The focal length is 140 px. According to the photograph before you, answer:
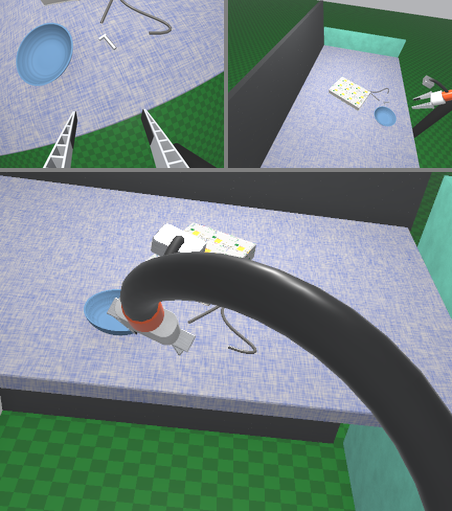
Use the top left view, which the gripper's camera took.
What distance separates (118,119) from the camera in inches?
8.87

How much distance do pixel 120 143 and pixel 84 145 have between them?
28.0 cm

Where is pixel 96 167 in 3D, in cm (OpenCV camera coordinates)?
(-11.2, 66.4, 97.3)

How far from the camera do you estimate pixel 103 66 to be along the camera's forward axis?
24.1cm

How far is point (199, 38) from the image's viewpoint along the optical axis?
237 mm

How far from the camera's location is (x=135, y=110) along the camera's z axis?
22.6 centimetres

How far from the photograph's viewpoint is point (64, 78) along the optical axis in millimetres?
243

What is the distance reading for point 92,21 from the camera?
257mm

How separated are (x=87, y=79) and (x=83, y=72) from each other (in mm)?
15

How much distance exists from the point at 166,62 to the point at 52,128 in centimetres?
23.5

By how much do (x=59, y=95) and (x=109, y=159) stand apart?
0.933m

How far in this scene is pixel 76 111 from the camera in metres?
0.232

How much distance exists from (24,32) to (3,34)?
83mm

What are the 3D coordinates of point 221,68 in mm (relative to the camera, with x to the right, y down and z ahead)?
(223, -31, 224)

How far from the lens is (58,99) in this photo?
237 millimetres

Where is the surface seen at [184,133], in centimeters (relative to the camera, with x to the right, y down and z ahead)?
(58.4, 38.5, 96.9)

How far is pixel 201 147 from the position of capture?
0.935m
